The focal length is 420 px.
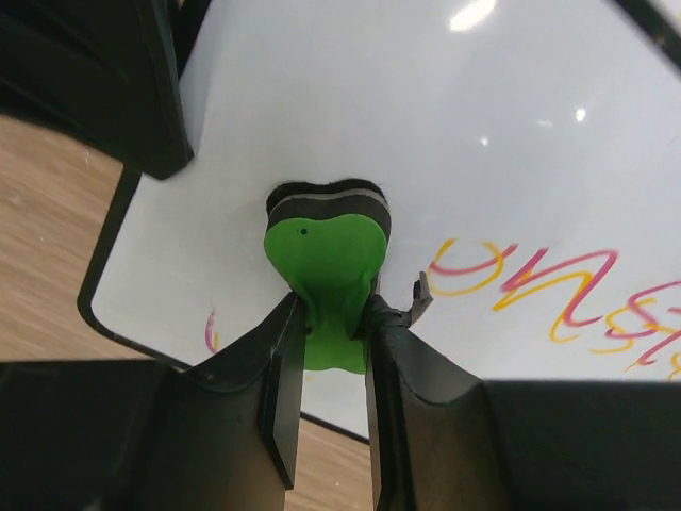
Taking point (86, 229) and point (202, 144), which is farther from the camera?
point (86, 229)

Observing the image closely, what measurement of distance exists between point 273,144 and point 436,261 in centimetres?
6.8

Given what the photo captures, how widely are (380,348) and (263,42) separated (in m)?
0.087

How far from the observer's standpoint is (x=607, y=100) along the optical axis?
11.2 cm

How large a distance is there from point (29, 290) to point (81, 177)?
58 mm

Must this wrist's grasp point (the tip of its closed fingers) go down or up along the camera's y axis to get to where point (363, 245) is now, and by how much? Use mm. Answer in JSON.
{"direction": "up", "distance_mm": 21}

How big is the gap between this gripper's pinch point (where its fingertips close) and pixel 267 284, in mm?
30

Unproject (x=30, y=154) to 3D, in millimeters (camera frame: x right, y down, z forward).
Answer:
(-145, -47, 192)

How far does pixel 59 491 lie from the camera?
0.029 metres

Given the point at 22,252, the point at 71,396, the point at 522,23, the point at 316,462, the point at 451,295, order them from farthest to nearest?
the point at 316,462, the point at 22,252, the point at 451,295, the point at 522,23, the point at 71,396

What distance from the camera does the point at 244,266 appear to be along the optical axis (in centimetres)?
15.8

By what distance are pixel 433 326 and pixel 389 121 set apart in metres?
0.082

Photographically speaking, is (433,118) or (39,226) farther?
(39,226)

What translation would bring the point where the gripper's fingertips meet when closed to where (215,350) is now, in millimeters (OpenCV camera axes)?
(-54, 25, 36)

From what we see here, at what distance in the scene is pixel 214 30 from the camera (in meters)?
0.112

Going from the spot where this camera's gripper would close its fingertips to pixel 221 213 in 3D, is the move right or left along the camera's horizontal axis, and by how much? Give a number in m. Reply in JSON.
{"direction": "left", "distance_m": 0.039}

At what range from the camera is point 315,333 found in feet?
0.460

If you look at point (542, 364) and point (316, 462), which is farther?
point (316, 462)

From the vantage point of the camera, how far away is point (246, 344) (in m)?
0.096

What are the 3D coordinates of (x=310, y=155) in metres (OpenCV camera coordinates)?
(-0.010, -0.031, 0.130)

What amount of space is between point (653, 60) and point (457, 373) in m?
0.096

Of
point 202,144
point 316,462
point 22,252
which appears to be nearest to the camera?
point 202,144

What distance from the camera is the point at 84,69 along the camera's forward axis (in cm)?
9.1

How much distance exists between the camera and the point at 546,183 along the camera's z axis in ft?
0.419

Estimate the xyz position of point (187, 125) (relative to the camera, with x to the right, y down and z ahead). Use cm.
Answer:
(-4.8, -4.0, 12.9)

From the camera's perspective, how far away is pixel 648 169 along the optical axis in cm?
12.3

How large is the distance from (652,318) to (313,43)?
0.504 feet
